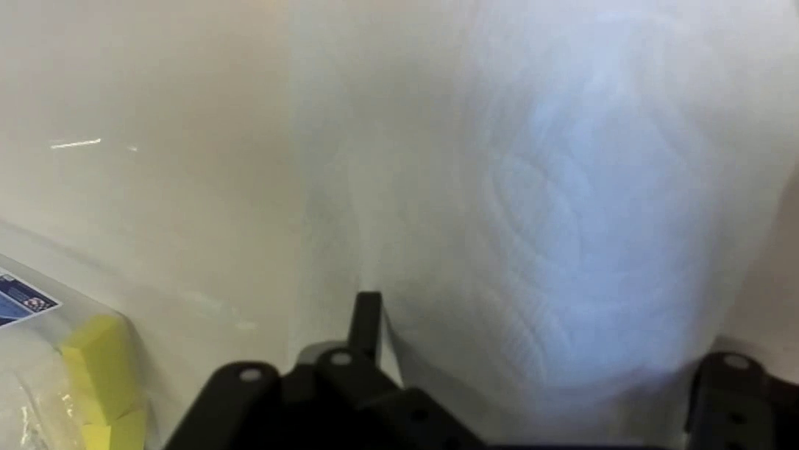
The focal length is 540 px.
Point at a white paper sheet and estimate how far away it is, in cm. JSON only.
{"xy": [555, 184], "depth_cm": 13.5}
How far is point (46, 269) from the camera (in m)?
0.337
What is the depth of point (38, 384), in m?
0.278
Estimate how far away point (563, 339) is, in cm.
14.1
